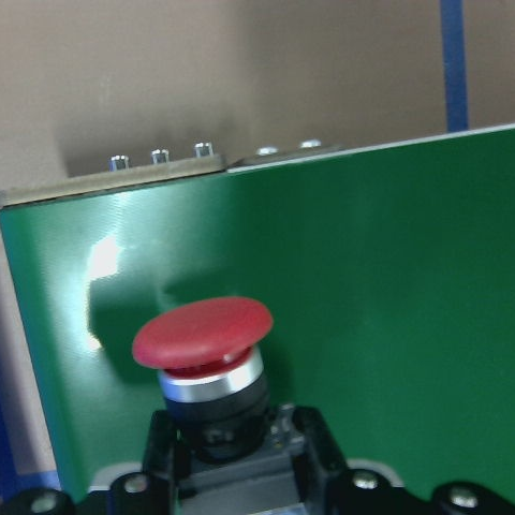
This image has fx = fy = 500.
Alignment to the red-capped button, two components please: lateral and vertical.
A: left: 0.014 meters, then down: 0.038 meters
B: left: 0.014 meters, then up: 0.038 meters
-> B
